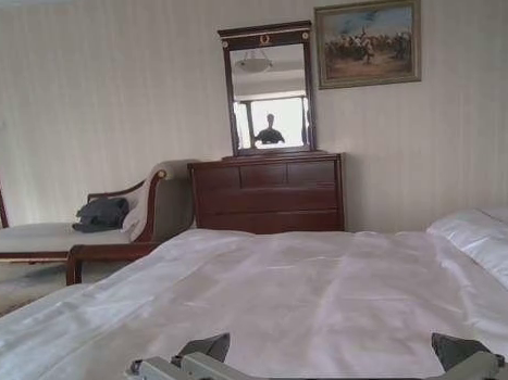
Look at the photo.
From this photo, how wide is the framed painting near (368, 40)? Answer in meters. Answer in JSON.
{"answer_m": 0.784}
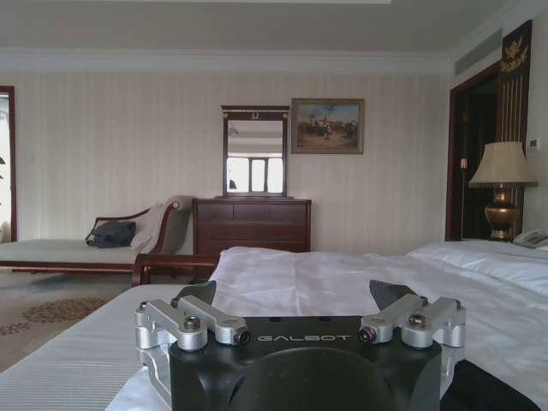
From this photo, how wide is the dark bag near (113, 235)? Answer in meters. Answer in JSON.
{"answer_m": 0.258}
